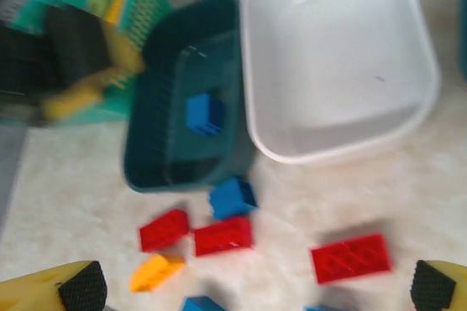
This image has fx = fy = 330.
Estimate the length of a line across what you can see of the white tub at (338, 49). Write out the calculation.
Actual size ≈ 17.3 cm
Opposite edges: (243, 60), (432, 46)
Apparent size = √((432 − 243)² + (60 − 46)²) = 190 px
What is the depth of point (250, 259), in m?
0.346
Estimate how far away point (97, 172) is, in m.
0.527
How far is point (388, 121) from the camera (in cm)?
31.3
